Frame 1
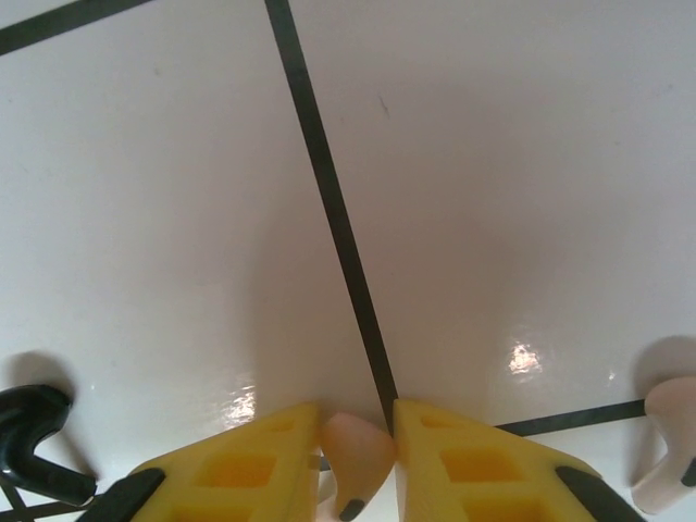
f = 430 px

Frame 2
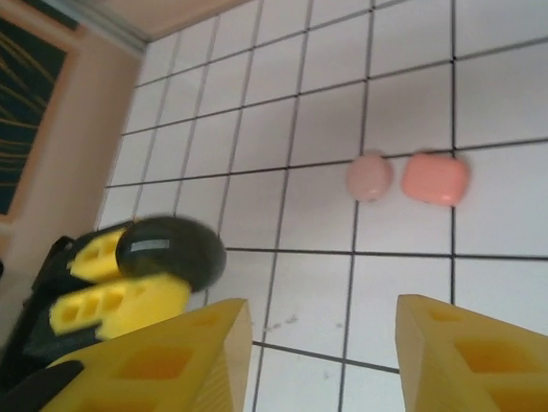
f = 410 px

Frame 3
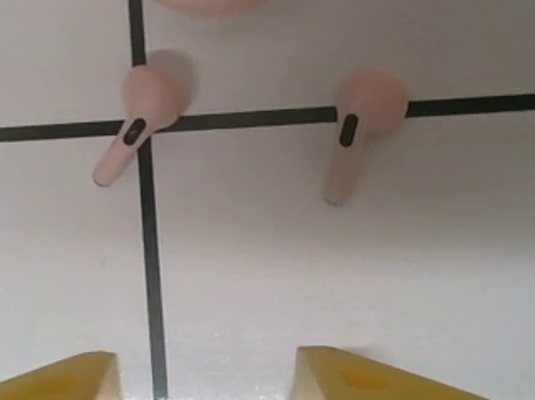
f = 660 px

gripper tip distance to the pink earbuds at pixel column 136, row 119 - 7.5 centimetres
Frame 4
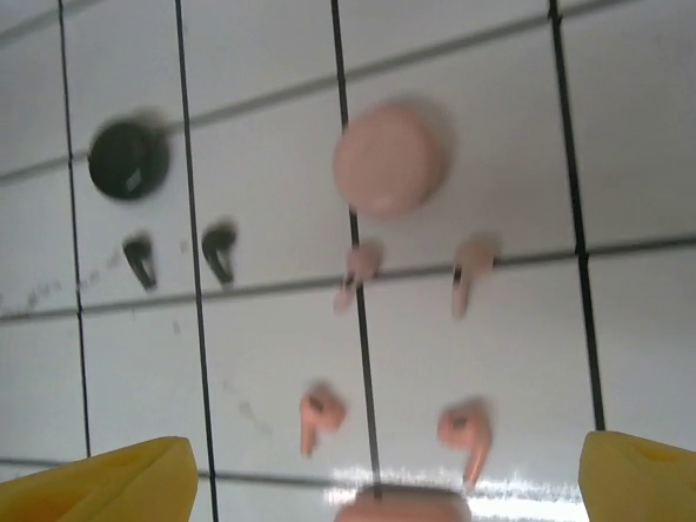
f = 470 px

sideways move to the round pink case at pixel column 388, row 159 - 0.3 centimetres to the right
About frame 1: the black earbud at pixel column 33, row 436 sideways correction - 7.1 centimetres to the left
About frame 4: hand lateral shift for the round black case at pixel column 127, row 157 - 14.3 centimetres to the left
